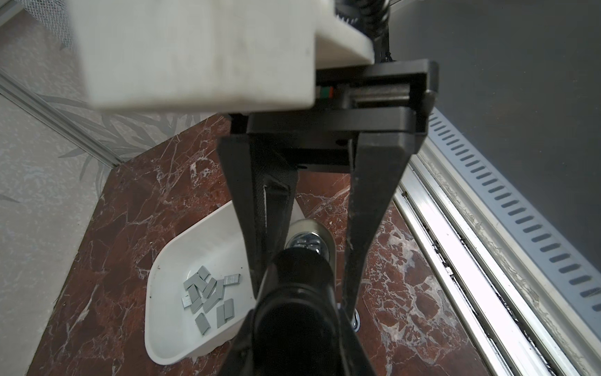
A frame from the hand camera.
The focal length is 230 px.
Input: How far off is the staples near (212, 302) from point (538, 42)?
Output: 65.7 cm
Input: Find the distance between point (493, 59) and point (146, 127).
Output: 89.6 cm
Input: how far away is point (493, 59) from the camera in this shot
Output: 40.7 cm
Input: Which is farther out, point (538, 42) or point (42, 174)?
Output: Point (42, 174)
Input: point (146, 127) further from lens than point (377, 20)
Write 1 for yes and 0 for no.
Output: 1
